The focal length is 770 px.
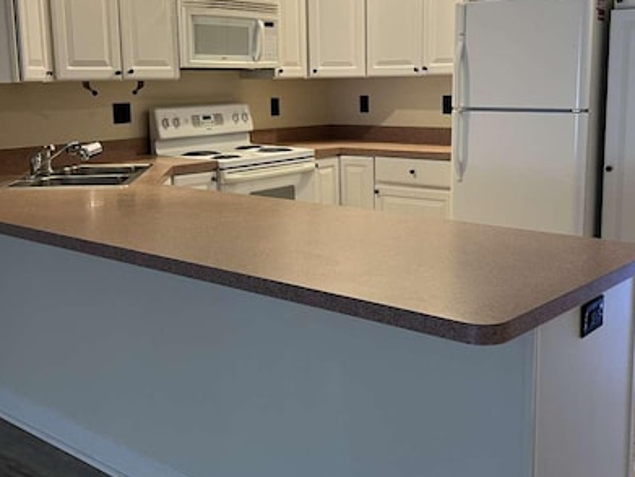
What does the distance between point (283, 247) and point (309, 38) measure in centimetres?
297

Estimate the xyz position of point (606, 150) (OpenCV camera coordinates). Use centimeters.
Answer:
(135, -41, 354)

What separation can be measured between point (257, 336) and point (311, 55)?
9.73 feet

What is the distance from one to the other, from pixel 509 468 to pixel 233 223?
3.45 feet

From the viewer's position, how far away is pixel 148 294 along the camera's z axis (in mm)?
2268

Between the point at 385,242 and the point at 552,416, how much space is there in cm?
60

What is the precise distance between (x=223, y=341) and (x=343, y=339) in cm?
42

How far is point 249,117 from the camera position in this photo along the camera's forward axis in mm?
4668

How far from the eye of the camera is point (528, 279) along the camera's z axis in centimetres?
155

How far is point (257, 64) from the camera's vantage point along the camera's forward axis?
4.31 metres

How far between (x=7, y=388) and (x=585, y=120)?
264 cm

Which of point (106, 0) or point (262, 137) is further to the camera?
point (262, 137)

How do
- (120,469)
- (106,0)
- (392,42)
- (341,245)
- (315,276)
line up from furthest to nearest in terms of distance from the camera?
(392,42) > (106,0) > (120,469) > (341,245) > (315,276)

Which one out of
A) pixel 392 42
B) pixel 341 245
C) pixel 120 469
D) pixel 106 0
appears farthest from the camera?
pixel 392 42

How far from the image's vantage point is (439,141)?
4748mm

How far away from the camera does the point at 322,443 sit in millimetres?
1873

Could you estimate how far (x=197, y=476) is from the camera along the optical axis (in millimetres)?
2236

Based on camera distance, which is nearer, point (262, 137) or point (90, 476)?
point (90, 476)

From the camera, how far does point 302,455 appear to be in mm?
1926

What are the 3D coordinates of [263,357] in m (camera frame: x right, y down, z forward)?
(-0.13, 0.30, 1.98)

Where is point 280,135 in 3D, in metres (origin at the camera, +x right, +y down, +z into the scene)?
(-0.24, -0.67, 4.97)

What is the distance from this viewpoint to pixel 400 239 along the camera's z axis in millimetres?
1973

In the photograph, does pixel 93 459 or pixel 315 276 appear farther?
pixel 93 459
